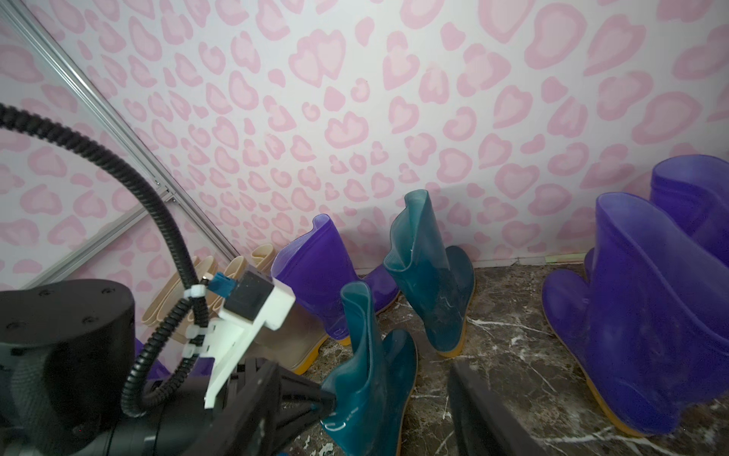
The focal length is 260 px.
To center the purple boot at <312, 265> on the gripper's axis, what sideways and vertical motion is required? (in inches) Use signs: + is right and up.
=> (-3.8, -7.2)
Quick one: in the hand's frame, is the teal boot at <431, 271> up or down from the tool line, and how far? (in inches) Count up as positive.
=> -5.1
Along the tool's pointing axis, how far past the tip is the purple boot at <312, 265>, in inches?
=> 13.4
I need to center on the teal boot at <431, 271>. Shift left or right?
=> right
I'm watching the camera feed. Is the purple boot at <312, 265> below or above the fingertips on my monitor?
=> above
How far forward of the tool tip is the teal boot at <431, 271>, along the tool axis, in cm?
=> 24.5
